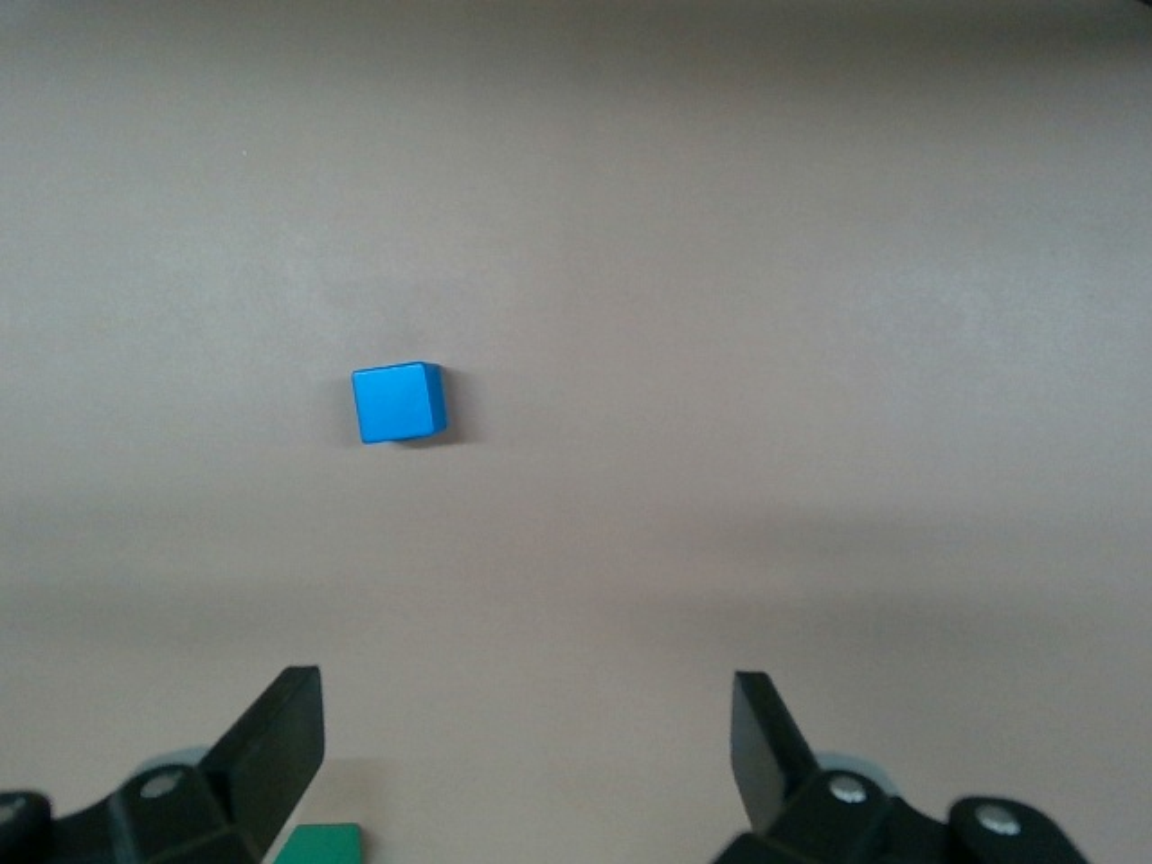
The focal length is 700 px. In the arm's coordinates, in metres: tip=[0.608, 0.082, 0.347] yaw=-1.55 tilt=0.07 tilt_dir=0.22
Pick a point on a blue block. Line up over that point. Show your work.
Blue block: pixel (398, 396)
Spot straight below the gripper: (568, 495)
Offset right in the image ≈ -0.108 m
Offset up in the image ≈ 0.073 m
Image right, in the arm's axes = (cos(yaw), sin(yaw)) = (cos(-1.55), sin(-1.55)) = (0.021, -1.000)
Image up, in the arm's axes = (-sin(yaw), cos(yaw)) = (1.000, 0.021)
Move = offset right * image right + offset up * image up = -0.108 * (0.021, -1.000) + 0.073 * (1.000, 0.021) = (0.071, 0.110) m
New position = tip + move = (0.608, 0.082) + (0.071, 0.110) = (0.679, 0.192) m
Distance to move = sqrt(0.071^2 + 0.110^2) = 0.131 m
Lined up to begin with (within 0.02 m)? 0.131 >= 0.02, so no
